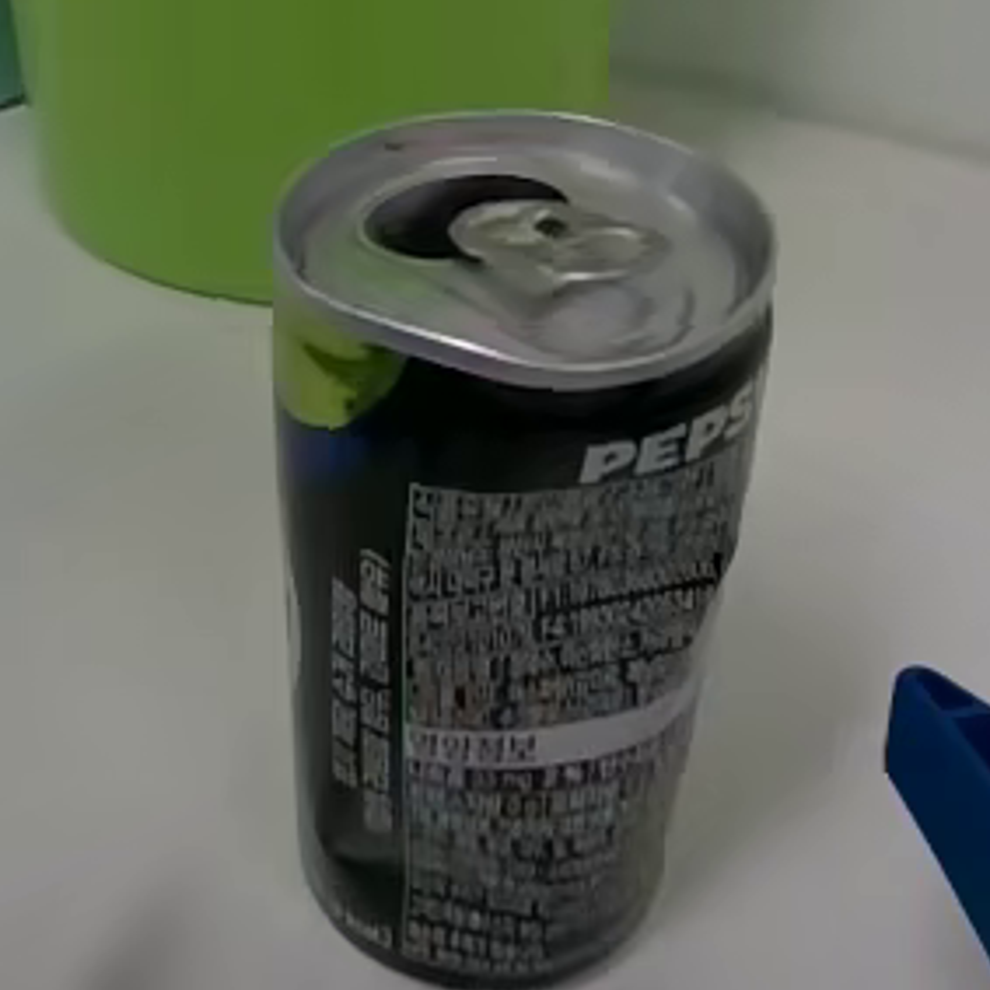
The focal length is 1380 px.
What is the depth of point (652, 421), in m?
0.13
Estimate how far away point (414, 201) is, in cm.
15.1
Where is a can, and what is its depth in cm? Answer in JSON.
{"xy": [515, 432], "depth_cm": 12.7}
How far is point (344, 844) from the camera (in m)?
0.17
